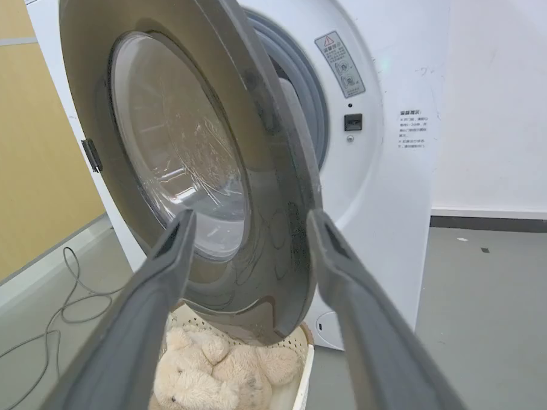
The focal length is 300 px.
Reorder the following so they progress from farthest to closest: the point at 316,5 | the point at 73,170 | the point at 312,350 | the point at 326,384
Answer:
1. the point at 73,170
2. the point at 326,384
3. the point at 312,350
4. the point at 316,5

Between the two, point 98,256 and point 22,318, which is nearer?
point 22,318

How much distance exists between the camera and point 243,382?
0.489 metres

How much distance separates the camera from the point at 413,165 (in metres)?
0.389

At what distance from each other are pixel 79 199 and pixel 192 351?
927mm

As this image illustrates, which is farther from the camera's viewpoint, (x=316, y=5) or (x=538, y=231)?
(x=538, y=231)

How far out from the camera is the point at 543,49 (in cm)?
68.9

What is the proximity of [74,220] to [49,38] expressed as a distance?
849 mm

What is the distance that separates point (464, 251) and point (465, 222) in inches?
4.17

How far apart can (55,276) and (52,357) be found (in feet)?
1.380

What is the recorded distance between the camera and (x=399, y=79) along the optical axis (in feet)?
1.134

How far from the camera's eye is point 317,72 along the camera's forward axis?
0.385 m

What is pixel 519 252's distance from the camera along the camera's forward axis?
0.843 m

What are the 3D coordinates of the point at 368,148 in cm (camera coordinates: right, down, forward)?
(12.8, -7.6, 41.2)

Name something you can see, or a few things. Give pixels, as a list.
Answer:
- door (175, 138)

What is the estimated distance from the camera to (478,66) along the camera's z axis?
740 millimetres

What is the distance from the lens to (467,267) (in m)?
0.822

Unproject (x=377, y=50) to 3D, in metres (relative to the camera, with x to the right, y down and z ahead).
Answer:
(0.116, -0.173, 0.338)
